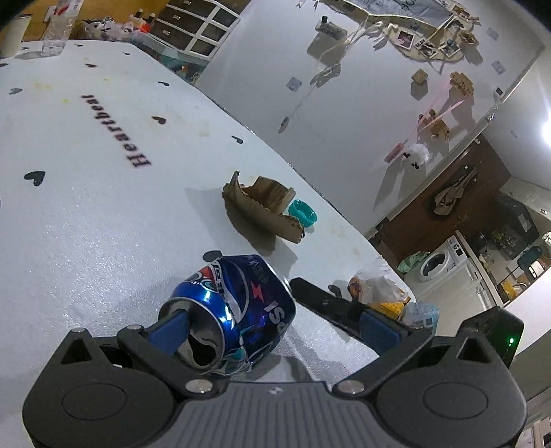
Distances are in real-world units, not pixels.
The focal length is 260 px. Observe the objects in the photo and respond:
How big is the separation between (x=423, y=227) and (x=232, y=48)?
2.820 m

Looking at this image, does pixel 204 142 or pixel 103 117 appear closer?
pixel 103 117

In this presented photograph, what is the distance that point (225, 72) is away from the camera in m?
1.019

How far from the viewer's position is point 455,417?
38mm

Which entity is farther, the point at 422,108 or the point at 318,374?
the point at 422,108

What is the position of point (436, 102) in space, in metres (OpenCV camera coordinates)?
(0.623, -0.577, 0.725)

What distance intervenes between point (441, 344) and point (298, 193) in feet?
1.422

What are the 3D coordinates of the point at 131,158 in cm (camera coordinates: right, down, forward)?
(-17.8, -11.7, 26.9)

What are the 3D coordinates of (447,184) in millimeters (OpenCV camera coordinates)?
(2031, -798, 2464)

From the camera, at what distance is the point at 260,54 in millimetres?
924

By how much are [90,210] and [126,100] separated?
11.32 inches

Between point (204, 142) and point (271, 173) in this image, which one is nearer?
point (204, 142)

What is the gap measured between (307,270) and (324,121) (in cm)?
84.4

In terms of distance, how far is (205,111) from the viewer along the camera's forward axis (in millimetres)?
496

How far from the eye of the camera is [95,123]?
0.858ft

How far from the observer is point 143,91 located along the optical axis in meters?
0.399

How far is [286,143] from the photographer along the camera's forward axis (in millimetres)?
1059

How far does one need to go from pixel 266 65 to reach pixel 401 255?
2.817m

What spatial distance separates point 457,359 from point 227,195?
315 millimetres

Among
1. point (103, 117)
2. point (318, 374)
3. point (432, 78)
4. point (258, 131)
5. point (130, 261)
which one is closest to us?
point (130, 261)

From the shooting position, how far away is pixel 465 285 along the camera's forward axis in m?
1.721

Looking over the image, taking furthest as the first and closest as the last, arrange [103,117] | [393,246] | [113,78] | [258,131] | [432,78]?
[393,246] → [258,131] → [432,78] → [113,78] → [103,117]

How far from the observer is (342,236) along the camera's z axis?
0.485 meters
